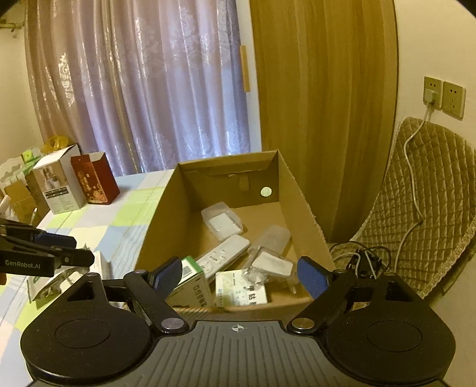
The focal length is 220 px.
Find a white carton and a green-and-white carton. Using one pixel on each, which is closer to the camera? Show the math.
White carton: pixel (241, 292), depth ~ 29.8 cm
Green-and-white carton: pixel (193, 283), depth ~ 22.8 cm
Comparison: 22.8 < 29.8
Closer to the camera: green-and-white carton
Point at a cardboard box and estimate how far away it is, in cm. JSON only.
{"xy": [297, 193], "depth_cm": 32.0}
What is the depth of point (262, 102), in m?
0.61
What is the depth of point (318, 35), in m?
0.47
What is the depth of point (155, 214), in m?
0.31
